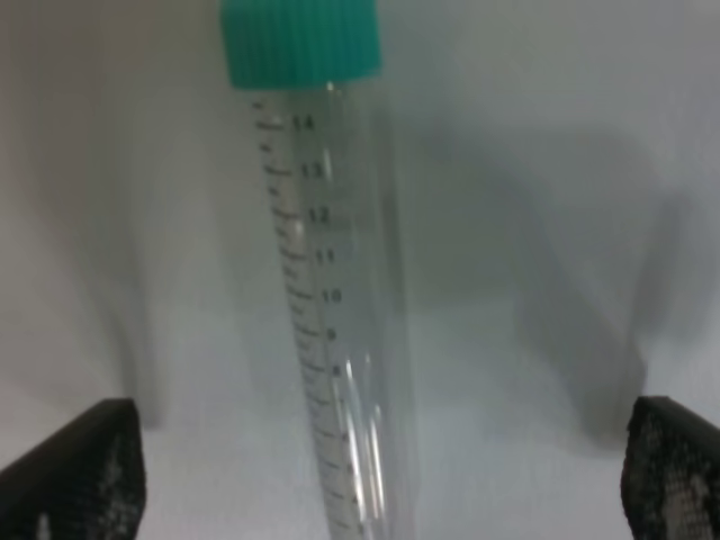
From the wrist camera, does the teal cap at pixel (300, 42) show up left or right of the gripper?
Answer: Left
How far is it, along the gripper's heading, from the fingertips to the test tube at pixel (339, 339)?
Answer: 0.007 meters
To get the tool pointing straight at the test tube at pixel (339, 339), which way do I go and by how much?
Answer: Left: 0.006 meters, up: 0.017 meters
